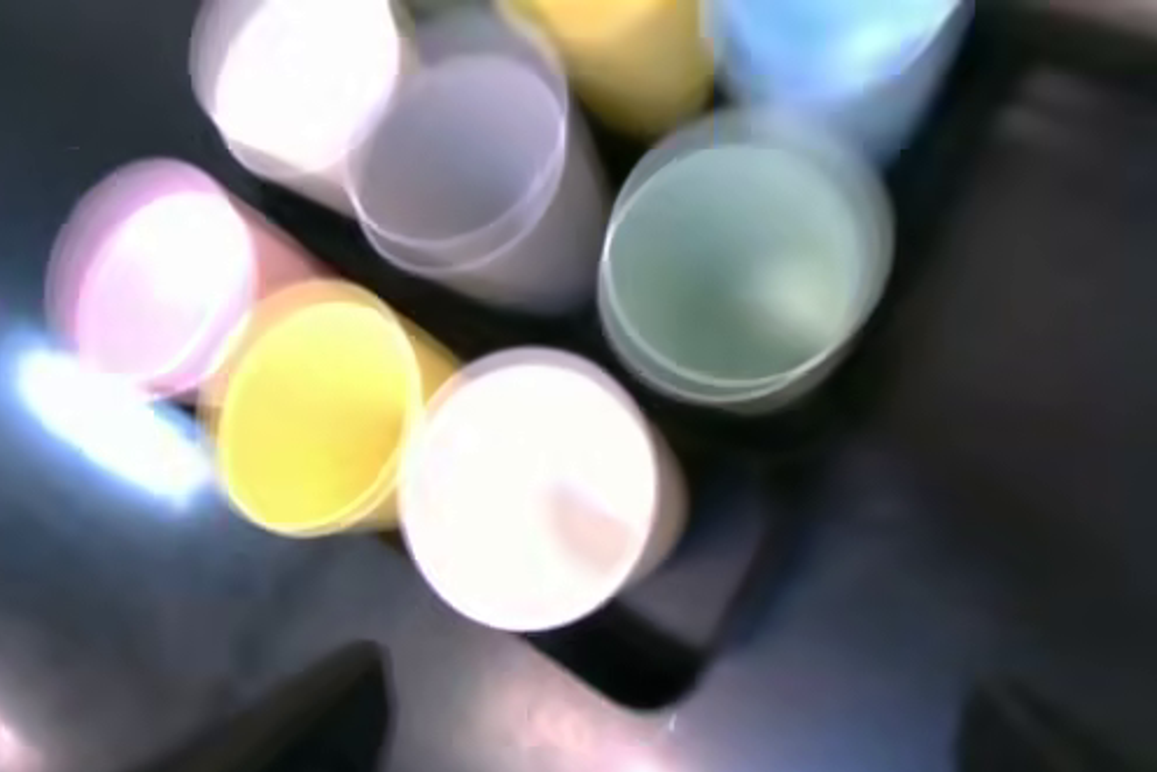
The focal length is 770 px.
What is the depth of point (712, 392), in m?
0.22
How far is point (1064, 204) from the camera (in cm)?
27.8
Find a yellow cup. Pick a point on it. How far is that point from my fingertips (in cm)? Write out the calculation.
Where the fingertips would meet: at (675, 698), depth ≈ 9.7 cm
Yellow cup: at (332, 376), depth ≈ 24.4 cm
Forward = object depth - fingertip depth = 24.4 - 9.7 = 14.7 cm
Right of the fingertips ≈ -10.9 cm
Down from the fingertips ≈ -5.1 cm
Distance = sqrt(forward^2 + right^2 + down^2) = sqrt(14.7^2 + (-10.9)^2 + (-5.1)^2) = 19.0 cm
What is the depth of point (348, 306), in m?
0.22
